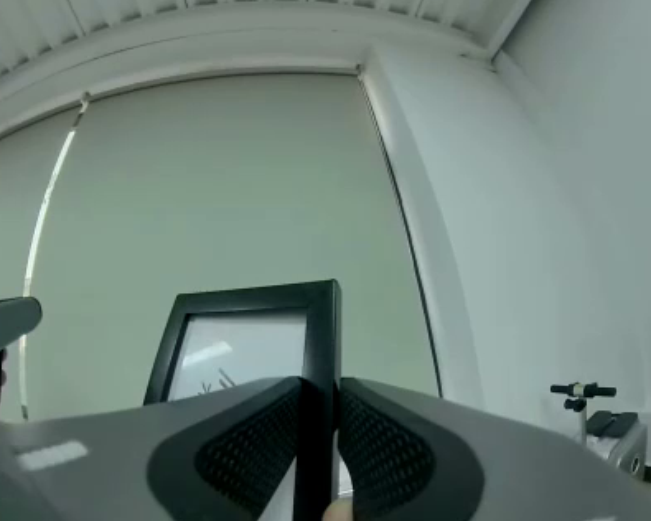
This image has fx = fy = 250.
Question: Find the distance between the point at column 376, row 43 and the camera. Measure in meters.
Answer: Looks like 1.175 m.

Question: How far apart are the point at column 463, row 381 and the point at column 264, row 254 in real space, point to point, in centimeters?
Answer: Just about 84.8 cm.

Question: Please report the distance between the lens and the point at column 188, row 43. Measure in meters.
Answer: Approximately 1.013 m.

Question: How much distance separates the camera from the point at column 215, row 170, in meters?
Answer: 0.999 m, roughly.

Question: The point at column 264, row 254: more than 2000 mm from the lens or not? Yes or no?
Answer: no

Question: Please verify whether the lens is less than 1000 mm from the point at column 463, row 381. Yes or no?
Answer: yes

